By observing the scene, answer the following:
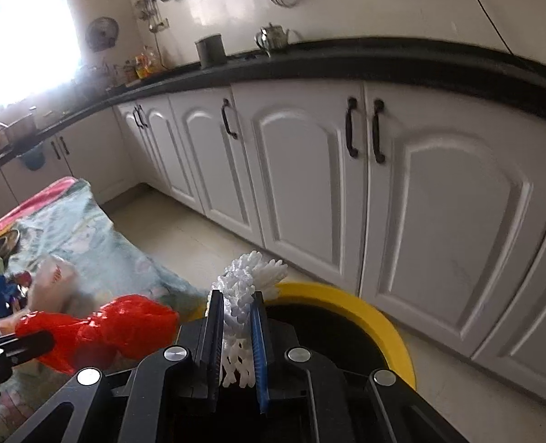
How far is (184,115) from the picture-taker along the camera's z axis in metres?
0.951

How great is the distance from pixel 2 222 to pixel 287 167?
3.007 ft

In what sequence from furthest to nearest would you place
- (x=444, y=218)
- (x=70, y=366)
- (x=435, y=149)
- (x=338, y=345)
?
(x=444, y=218), (x=435, y=149), (x=338, y=345), (x=70, y=366)

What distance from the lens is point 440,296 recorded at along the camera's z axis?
0.551 metres

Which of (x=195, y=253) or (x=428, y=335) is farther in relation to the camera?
(x=195, y=253)

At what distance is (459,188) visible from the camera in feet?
1.367

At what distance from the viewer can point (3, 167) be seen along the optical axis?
1.038 meters

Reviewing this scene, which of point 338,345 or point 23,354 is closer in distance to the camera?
point 23,354

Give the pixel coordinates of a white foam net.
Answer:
[248,283]

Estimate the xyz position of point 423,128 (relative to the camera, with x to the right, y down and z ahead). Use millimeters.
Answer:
(265, -160, 414)

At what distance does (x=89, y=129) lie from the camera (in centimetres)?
139.7

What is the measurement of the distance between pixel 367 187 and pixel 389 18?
2.308ft

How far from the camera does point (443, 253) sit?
502 mm

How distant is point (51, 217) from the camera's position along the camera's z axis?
0.485m

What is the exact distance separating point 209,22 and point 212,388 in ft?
5.744

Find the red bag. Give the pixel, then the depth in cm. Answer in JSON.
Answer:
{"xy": [116, 333], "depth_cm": 15.2}

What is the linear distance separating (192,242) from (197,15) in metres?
1.356

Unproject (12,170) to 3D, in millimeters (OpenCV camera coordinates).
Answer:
(-1507, -326, 1087)

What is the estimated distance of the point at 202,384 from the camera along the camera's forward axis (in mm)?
64
